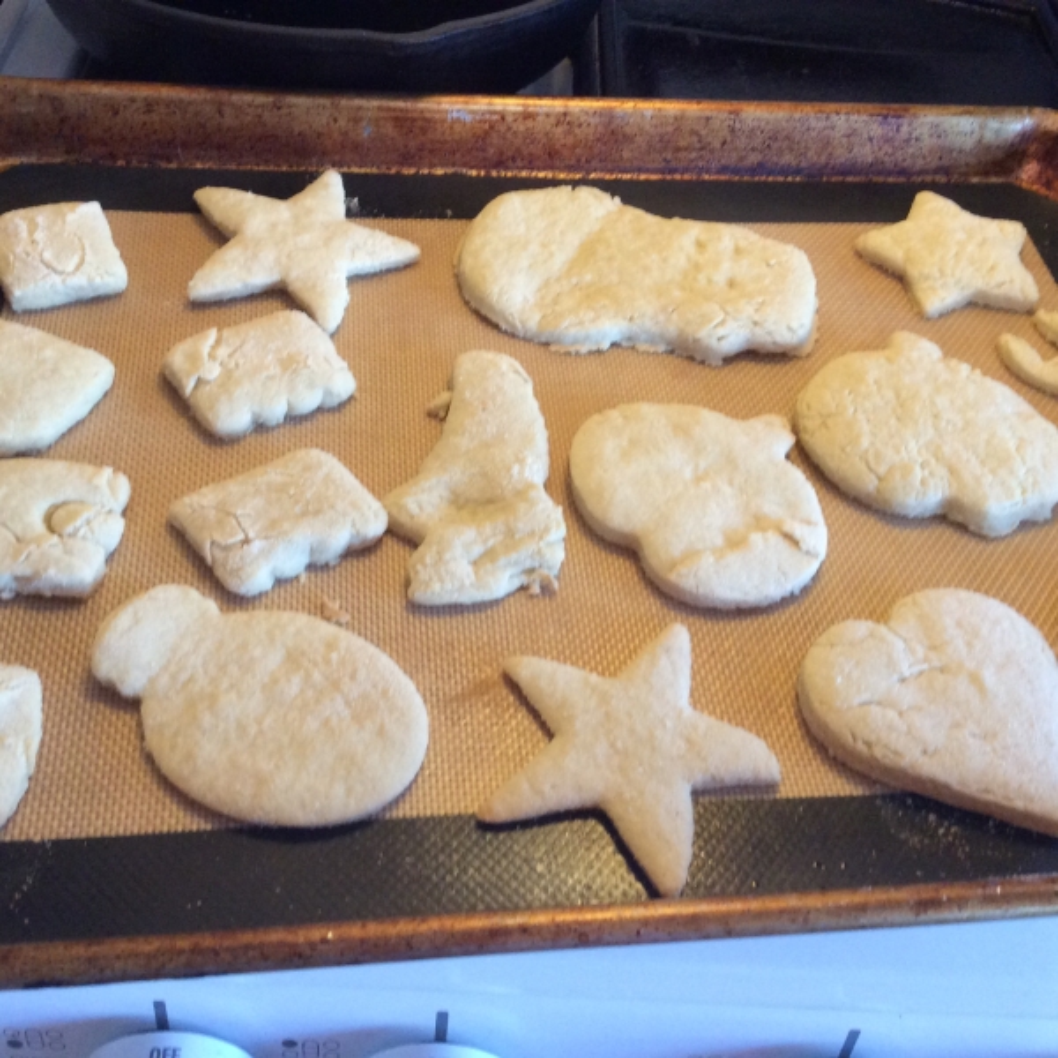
Where along the depth axis is the ornament-shaped cookie @ [265, 709], counting from the camera?
A. 19.6 in B. 10.4 in C. 2.9 in D. 5.5 in

A.

Where along the depth axis is the star-shaped cookie @ [630, 752], counting from the camera?
A. 19.6 in B. 13.1 in C. 29.3 in D. 43.8 in

A.

Where along the depth axis is the pale unbaked cookie dough @ [633, 279], counting from the camera?
A. 74.9 in B. 14.5 in C. 43.4 in D. 25.1 in

D.

Where along the depth axis is the point at [1009, 559], counting from the camera?
A. 10.7 in B. 22.6 in C. 5.1 in

B.

Where along the depth axis is the point at [244, 247], counting from the camera?
A. 24.7 in B. 5.3 in C. 2.5 in D. 11.5 in

A.

